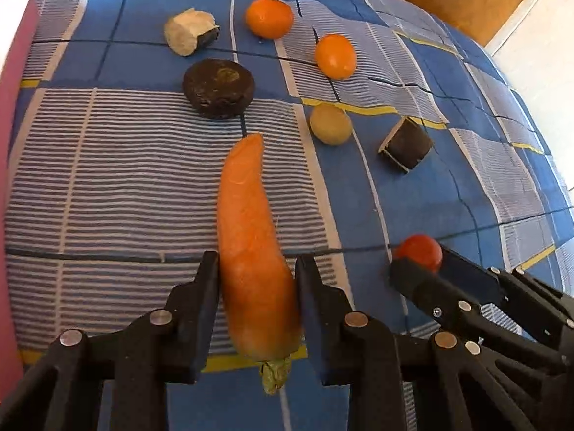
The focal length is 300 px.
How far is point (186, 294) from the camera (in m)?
0.090
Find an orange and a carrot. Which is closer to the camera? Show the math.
Orange: pixel (333, 56), depth ≈ 21.6 cm
Carrot: pixel (258, 285), depth ≈ 10.2 cm
Compare the depths: 10.2 < 21.6
Closer to the camera: carrot
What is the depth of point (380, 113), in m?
0.226
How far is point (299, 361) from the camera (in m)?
0.118
